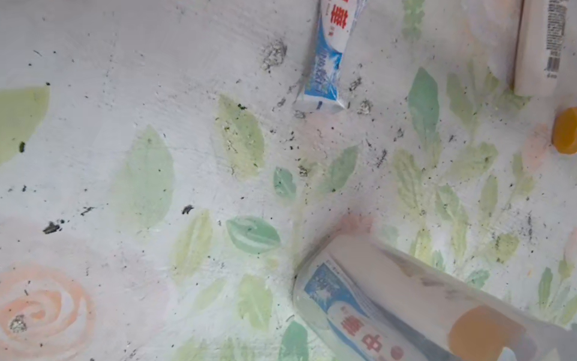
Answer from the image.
Prompt: Need depth of the surface at (303, 28) from the camera.
A. 137 millimetres
B. 221 millimetres
Response: B.

Prompt: I need the actual distance from the surface at (73, 337) to the surface at (70, 5), not the on-screen one.
A. 74 millimetres
B. 138 millimetres
Response: B.

Prompt: How far is the surface at (70, 5) from where the picture was taken?
A. 169 millimetres
B. 354 millimetres
Response: A.

